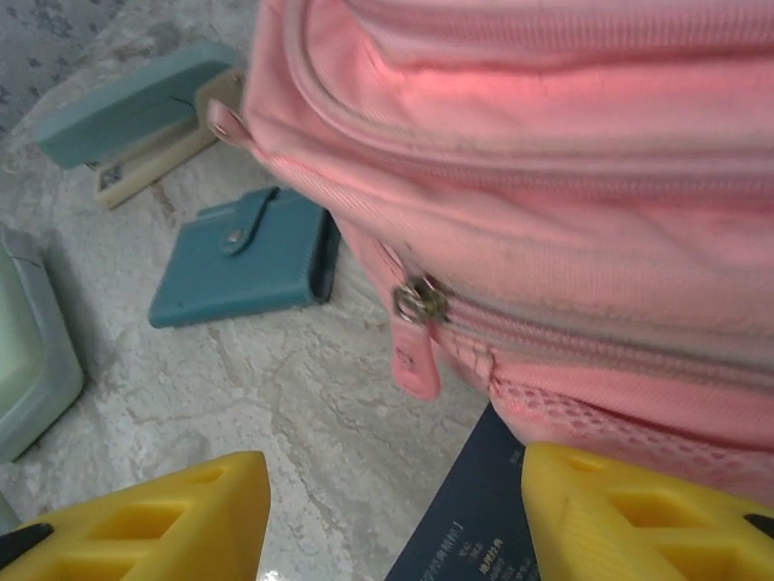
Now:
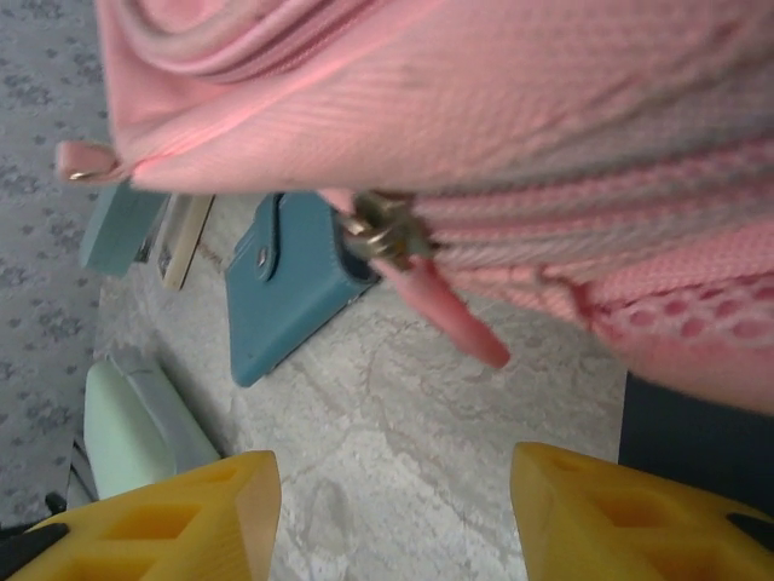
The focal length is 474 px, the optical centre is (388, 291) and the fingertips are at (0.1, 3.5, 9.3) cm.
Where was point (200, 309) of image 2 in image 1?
[125, 238]
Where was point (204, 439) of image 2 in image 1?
[73, 353]
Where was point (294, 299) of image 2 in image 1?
[249, 283]
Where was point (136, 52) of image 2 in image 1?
[294, 81]
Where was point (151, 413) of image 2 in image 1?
[34, 306]
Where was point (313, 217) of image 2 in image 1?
[298, 232]
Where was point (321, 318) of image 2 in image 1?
[260, 308]
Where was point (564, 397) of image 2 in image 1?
[421, 437]
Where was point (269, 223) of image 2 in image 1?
[253, 213]
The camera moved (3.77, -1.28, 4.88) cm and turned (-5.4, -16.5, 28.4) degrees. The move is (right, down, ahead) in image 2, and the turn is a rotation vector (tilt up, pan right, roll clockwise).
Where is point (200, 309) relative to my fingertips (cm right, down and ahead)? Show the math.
Same point in image 1: (125, 238)
Lens distortion: small
Corrected for the turn = (125, 238) rotated by (5.4, 16.5, -28.4) degrees = (273, 289)
Parallax in x = 273 - 200 = 73 px
Pixels from centre = 273 - 388 = -115 px
Depth = (focal length × move right - pixels from centre × move ahead) / parallax = (474 × 3.77 - (-115) × 4.88) / 73 = (1786.98 - (-561.2)) / 73 = 2348.18 / 73 = 32.2 cm
Right of the camera = (x - centre x) × depth / focal length = (200 - 388) × 32.2 / 474 = -12.8 cm
Down from the camera = (y - centre y) × depth / focal length = (309 - 291) × 32.2 / 474 = 1.2 cm
From the fingertips = (right, down, depth) - fingertips = (-12.8, 1.2, 32.2) - (0.1, 3.5, 9.3) = (-12.9, -2.3, 22.9) cm
Between the fingers? no
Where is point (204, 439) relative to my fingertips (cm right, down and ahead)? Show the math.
Same point in image 1: (73, 353)
Lens distortion: small
Corrected for the turn = (73, 353) rotated by (5.4, 16.5, -28.4) degrees = (287, 397)
Parallax in x = 287 - 204 = 83 px
Pixels from centre = 287 - 388 = -101 px
Depth = (focal length × move right - pixels from centre × move ahead) / parallax = (474 × 3.77 - (-101) × 4.88) / 83 = (1786.98 - (-492.88)) / 83 = 2279.86 / 83 = 27.5 cm
Right of the camera = (x - centre x) × depth / focal length = (204 - 388) × 27.5 / 474 = -10.7 cm
Down from the camera = (y - centre y) × depth / focal length = (439 - 291) × 27.5 / 474 = 8.6 cm
From the fingertips = (right, down, depth) - fingertips = (-10.7, 8.6, 27.5) - (0.1, 3.5, 9.3) = (-10.8, 5.1, 18.2) cm
Between the fingers? no
